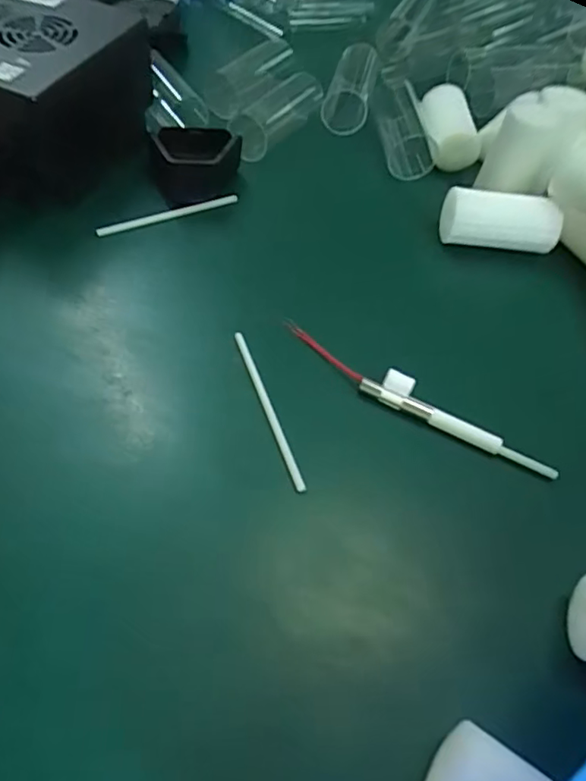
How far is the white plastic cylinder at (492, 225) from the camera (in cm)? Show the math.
Edges: (439, 214), (562, 226)
Real span ≈ 4.8 cm
Span in the image = √((562 − 439)² + (226 − 214)²) = 124 px
Focal length ≈ 570 px
Distance = focal length × real span / span in the image = 570 × 4.8 / 124 = 22.1 cm
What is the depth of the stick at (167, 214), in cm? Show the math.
Edges: (96, 234), (238, 198)
Real span ≈ 6.0 cm
Span in the image = √((238 − 96)² + (234 − 198)²) = 146 px
Distance = focal length × real span / span in the image = 570 × 6.0 / 146 = 23.4 cm
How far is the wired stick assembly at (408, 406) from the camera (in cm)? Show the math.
Edges: (287, 324), (557, 479)
Real span ≈ 9.8 cm
Span in the image = √((557 − 287)² + (479 − 324)²) = 311 px
Distance = focal length × real span / span in the image = 570 × 9.8 / 311 = 18.0 cm
